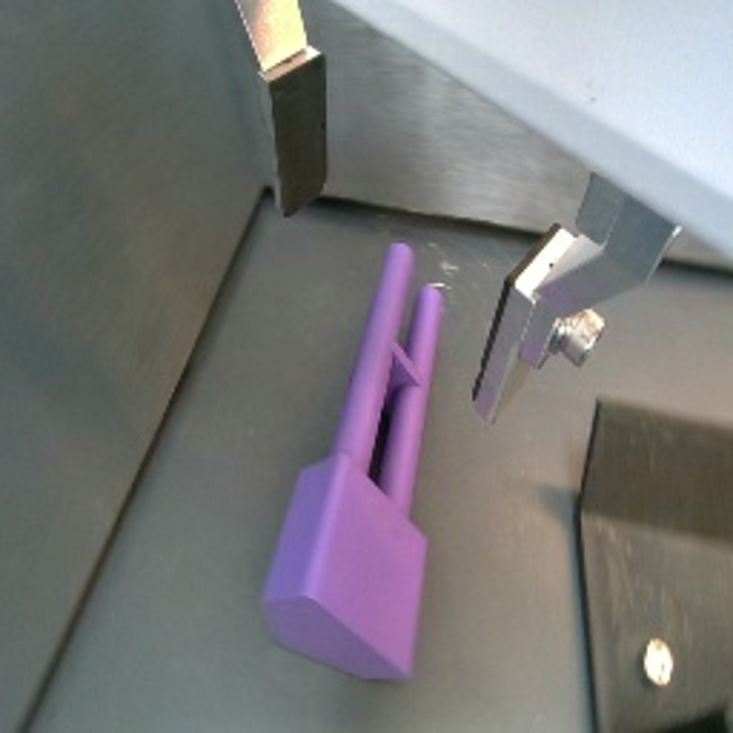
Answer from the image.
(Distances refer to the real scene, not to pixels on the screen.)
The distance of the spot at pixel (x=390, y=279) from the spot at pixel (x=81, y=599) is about 17 centimetres.
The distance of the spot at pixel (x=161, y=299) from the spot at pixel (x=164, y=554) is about 10 centimetres.
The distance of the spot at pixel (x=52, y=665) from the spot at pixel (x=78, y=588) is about 2 centimetres.
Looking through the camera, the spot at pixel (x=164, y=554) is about 20 centimetres away.
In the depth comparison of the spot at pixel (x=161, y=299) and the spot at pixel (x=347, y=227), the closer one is the spot at pixel (x=161, y=299).
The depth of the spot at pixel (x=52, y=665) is 17 centimetres.
